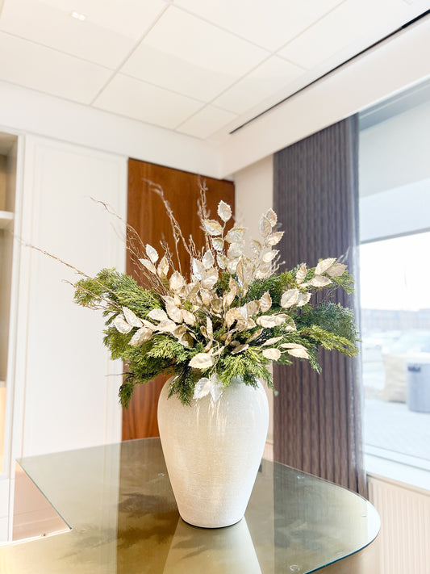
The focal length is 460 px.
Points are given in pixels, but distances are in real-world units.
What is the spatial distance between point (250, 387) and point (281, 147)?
221 cm

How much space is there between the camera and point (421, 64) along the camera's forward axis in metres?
2.13

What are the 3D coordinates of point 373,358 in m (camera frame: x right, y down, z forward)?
(0.95, 0.43, 2.76)

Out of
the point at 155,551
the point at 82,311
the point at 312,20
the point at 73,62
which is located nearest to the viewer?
the point at 155,551

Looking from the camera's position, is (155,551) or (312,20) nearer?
(155,551)

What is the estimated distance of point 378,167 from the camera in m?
2.66

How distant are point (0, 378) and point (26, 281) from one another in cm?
59

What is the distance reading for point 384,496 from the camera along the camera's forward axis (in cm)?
223

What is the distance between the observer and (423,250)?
250 centimetres

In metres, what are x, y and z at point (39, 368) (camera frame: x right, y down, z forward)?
(-1.00, 0.47, 2.65)

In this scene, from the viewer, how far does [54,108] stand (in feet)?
9.15

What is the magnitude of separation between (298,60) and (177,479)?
2104 millimetres

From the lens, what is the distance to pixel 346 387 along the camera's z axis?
239 cm

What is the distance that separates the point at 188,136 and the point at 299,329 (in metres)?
2.53

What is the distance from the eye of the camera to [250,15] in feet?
6.51

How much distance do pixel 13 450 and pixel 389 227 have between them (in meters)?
2.45

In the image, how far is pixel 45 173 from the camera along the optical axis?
9.07 feet

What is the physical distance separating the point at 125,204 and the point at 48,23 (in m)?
1.17

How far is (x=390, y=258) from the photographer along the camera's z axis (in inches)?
105

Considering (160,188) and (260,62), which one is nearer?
(260,62)

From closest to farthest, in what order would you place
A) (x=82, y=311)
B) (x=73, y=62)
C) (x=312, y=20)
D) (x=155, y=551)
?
1. (x=155, y=551)
2. (x=312, y=20)
3. (x=73, y=62)
4. (x=82, y=311)

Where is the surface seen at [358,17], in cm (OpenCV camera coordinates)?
(62, -117, 201)

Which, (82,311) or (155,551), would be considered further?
(82,311)
